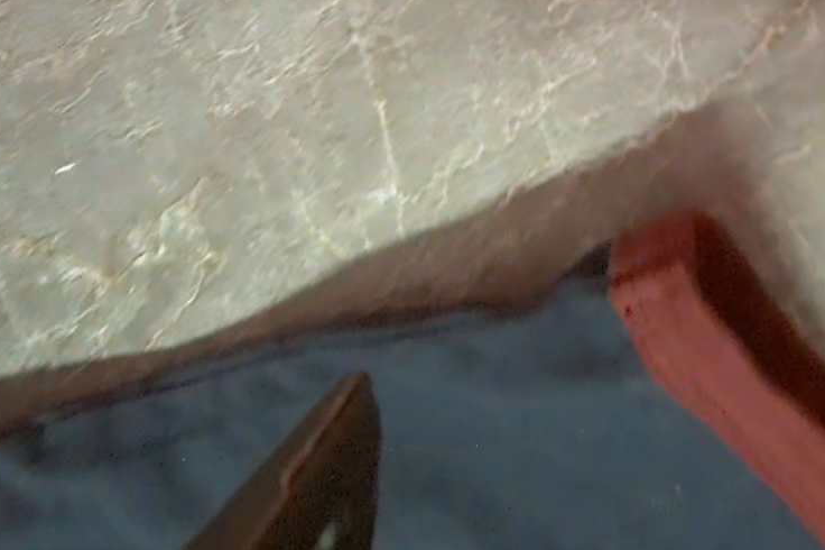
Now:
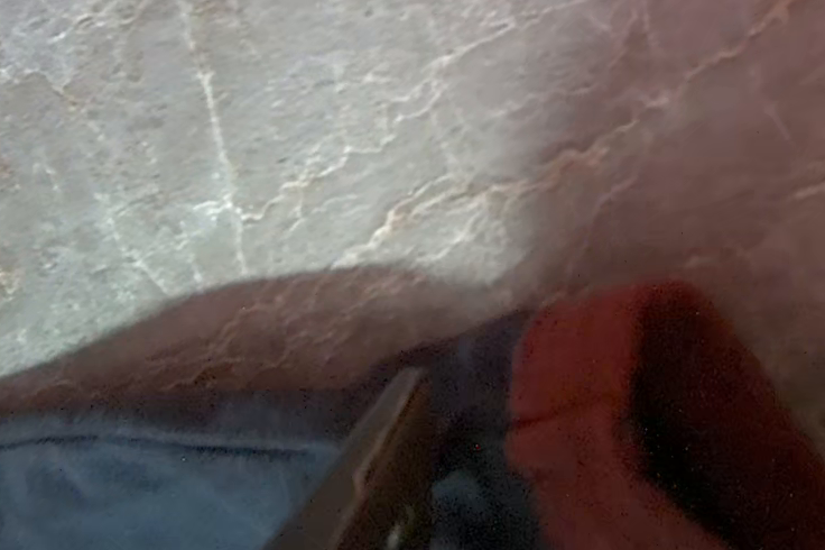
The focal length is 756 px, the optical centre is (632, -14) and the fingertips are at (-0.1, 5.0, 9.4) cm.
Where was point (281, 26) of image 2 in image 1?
[437, 68]
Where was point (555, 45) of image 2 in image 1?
[622, 74]
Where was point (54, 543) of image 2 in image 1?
[263, 432]
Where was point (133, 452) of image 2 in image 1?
[332, 354]
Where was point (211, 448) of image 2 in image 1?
[393, 336]
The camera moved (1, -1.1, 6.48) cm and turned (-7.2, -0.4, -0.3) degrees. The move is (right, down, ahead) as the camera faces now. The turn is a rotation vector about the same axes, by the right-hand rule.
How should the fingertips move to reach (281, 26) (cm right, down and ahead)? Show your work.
Match in image 1: (437, 68)
Lens distortion: small
With the camera's turn undone = (437, 68) rotated by (7.2, 0.4, 0.3) degrees = (444, -28)
Shift in x = 444 - 281 = 163 px
Pixels from centre = 444 - 632 = -188 px
Depth = (focal length * move right - pixels from centre * move ahead) / shift = (756 * 1 - (-188) * 6.48) / 163 = (756 - (-1218.24)) / 163 = 1974.24 / 163 = 12.1 cm
Right of the camera = (x - centre x) * depth / focal length = (281 - 632) * 12.1 / 756 = -5.6 cm
Down from the camera = (y - centre y) * depth / focal length = (26 - (-14)) * 12.1 / 756 = 0.6 cm
Offset = (right, down, depth) - fingertips = (-5.6, 0.6, 12.1) - (-0.1, 5.0, 9.4) = (-5.5, -4.4, 2.7) cm
Between the fingers? no
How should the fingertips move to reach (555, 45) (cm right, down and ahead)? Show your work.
Match in image 1: (622, 74)
Lens distortion: small
With the camera's turn undone = (622, 74) rotated by (7.2, 0.4, 0.3) degrees = (627, -21)
Shift in x = 627 - 555 = 72 px
Pixels from centre = 627 - 632 = -5 px
Depth = (focal length * move right - pixels from centre * move ahead) / shift = (756 * 1 - (-5) * 6.48) / 72 = (756 - (-32.4)) / 72 = 788.4 / 72 = 10.9 cm
Right of the camera = (x - centre x) * depth / focal length = (555 - 632) * 10.9 / 756 = -1.1 cm
Down from the camera = (y - centre y) * depth / focal length = (45 - (-14)) * 10.9 / 756 = 0.9 cm
Offset = (right, down, depth) - fingertips = (-1.1, 0.9, 10.9) - (-0.1, 5.0, 9.4) = (-1.0, -4.1, 1.5) cm
Between the fingers? no
